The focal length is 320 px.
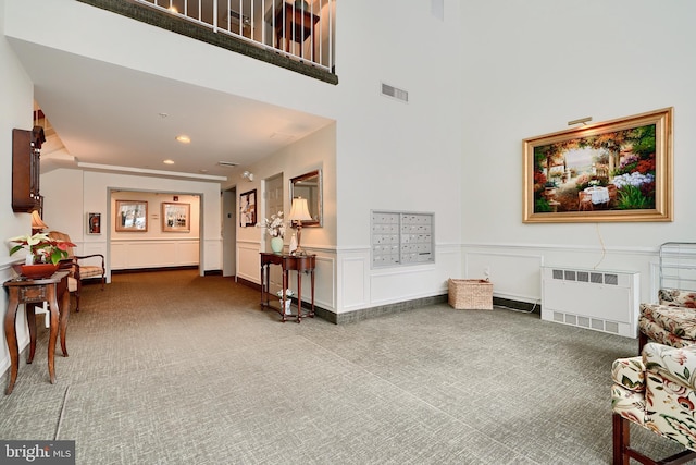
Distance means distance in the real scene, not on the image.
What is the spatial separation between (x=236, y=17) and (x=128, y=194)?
5.71 m

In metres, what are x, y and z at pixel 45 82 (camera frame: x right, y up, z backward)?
(-2.85, 1.41, -2.99)

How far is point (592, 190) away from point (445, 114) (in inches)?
92.8

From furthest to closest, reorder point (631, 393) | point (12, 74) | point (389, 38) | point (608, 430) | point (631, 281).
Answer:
point (389, 38)
point (631, 281)
point (12, 74)
point (608, 430)
point (631, 393)

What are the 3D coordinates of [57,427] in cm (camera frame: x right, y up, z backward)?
(-170, -114, -186)

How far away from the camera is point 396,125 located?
4559 mm

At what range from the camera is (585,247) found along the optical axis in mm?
4039

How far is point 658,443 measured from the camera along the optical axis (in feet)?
5.58

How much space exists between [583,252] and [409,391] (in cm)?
325

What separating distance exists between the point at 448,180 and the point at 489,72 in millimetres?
1770

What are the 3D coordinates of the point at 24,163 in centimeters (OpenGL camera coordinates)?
(-269, 57, -264)

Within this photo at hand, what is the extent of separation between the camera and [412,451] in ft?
5.42

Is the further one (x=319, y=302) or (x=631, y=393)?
(x=319, y=302)

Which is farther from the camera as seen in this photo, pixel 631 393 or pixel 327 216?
pixel 327 216

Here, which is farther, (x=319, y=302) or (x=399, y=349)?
(x=319, y=302)

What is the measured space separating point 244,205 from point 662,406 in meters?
6.76

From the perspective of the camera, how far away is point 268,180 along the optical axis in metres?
5.92

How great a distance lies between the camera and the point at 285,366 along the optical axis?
271cm

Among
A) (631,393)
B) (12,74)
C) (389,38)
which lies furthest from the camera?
(389,38)

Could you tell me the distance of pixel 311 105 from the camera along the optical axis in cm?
376

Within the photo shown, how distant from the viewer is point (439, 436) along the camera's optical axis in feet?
5.84

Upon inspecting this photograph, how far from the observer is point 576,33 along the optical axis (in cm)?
411

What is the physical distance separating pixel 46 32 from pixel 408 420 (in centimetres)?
384
